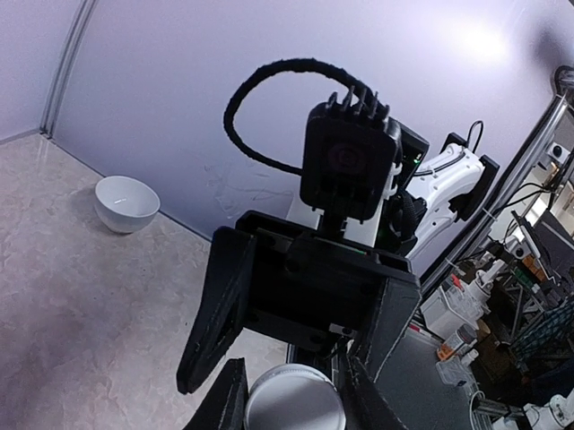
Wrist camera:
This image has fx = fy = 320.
- the surface at 425,398 depth value: 54.2 centimetres.
- dist the surface at 30,150 to the surface at 335,41: 66.2 centimetres.
- farther from camera (the surface at 30,150 vs the surface at 29,314): The surface at 30,150.
- Euclidean the surface at 29,314–the surface at 432,43: 78.3 centimetres.
- camera range to the surface at 124,218: 45.1 centimetres.
